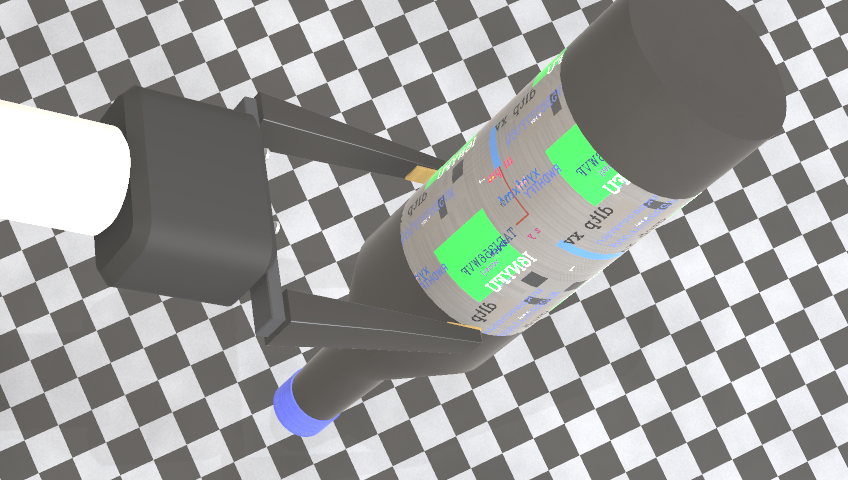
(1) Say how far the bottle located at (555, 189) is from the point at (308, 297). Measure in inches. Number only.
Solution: 4.0
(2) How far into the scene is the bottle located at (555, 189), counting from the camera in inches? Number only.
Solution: 22.8
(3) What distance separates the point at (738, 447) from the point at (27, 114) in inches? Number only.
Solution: 16.8
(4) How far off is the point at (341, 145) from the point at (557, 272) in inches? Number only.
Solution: 4.3
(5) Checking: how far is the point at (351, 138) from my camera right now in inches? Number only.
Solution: 25.5
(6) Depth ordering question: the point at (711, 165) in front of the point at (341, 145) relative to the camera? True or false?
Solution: True.
